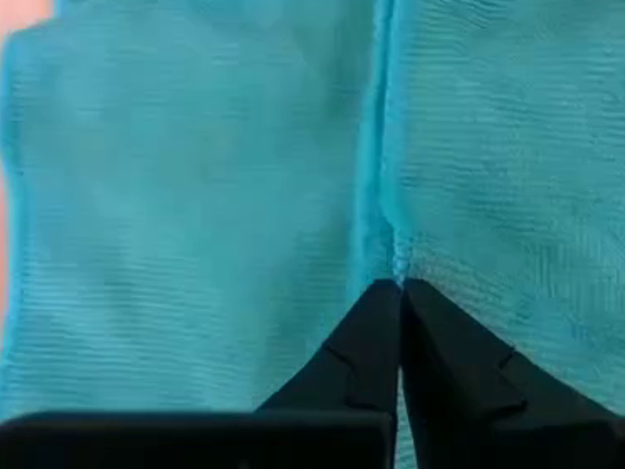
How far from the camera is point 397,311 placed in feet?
0.288

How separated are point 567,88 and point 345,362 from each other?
93mm

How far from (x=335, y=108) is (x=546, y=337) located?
0.256 ft

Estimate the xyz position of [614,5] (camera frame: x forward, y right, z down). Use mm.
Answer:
(119, 70, -53)

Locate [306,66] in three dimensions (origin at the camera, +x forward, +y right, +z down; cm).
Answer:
(14.2, -0.1, -4.4)

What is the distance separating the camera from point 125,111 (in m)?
0.152

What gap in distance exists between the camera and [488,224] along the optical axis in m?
0.129

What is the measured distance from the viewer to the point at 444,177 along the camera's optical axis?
130 millimetres

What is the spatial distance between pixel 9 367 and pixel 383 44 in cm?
13.5

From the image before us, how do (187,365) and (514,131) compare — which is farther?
(187,365)

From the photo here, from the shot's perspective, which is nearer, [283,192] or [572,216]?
[572,216]

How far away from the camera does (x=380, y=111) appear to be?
0.449 ft

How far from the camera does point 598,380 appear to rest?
0.414ft

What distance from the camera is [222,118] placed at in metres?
0.148

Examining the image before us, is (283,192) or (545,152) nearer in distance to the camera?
(545,152)

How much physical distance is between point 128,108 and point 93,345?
6.6cm

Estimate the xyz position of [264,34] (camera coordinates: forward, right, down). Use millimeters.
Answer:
(144, -12, -53)

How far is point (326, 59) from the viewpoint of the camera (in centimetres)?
14.1

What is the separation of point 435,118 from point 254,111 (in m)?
0.048

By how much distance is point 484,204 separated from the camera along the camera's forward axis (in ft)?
0.423

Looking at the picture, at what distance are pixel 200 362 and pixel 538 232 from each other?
3.73 inches
